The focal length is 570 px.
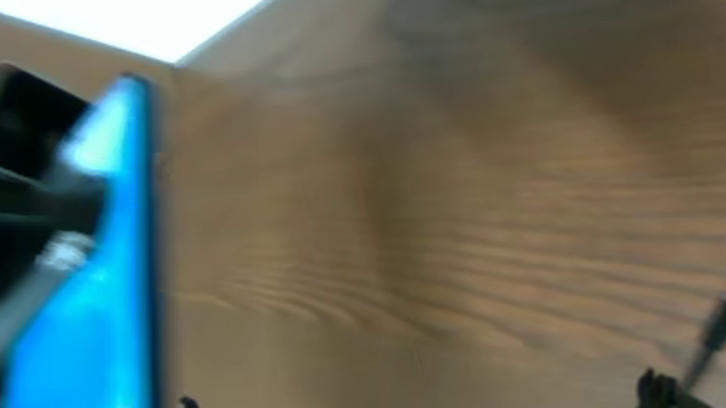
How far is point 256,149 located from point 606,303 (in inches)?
17.32

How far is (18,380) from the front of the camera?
17.5cm

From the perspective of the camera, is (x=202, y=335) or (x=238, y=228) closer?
(x=238, y=228)

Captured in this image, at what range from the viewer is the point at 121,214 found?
15.4cm

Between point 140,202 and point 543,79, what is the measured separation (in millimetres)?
265

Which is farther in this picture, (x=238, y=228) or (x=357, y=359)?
(x=238, y=228)

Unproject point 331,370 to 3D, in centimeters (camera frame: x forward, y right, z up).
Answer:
(47.4, -2.6, -14.0)

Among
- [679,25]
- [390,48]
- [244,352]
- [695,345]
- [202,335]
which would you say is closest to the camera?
[695,345]

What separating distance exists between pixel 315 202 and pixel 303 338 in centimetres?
12.5

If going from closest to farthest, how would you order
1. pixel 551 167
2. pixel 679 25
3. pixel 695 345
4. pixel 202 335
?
pixel 695 345 < pixel 679 25 < pixel 551 167 < pixel 202 335

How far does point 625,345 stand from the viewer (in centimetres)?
27.6

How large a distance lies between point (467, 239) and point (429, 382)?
0.338 ft

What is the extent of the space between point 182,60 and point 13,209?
72.9cm

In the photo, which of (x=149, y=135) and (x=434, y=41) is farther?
(x=434, y=41)

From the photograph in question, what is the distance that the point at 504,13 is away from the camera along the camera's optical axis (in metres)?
0.38

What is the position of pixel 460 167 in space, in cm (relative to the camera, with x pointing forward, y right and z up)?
(38.6, 6.7, 2.5)

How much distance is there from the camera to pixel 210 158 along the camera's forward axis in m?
0.74

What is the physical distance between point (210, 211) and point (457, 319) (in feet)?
1.42

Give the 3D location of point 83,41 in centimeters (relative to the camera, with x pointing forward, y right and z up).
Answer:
(83.2, -38.7, 22.5)

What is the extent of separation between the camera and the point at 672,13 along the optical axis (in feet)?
0.93

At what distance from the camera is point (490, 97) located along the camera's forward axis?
1.230ft

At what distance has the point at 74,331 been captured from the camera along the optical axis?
6.20 inches

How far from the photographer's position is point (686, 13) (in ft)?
0.91
